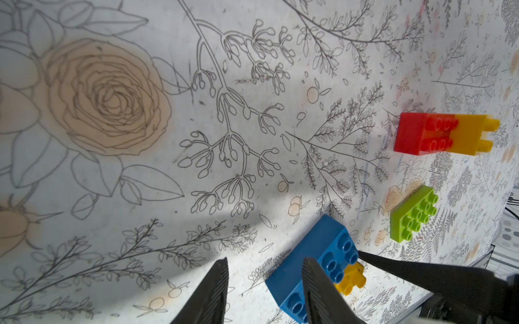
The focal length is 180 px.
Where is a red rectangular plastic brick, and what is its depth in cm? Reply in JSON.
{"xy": [424, 130], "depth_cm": 14.2}
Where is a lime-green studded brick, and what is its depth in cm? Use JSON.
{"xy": [415, 212], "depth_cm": 18.5}
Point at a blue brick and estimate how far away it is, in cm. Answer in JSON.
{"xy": [327, 244], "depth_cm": 12.1}
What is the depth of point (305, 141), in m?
0.11
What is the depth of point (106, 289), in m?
0.08
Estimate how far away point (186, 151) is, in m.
0.08
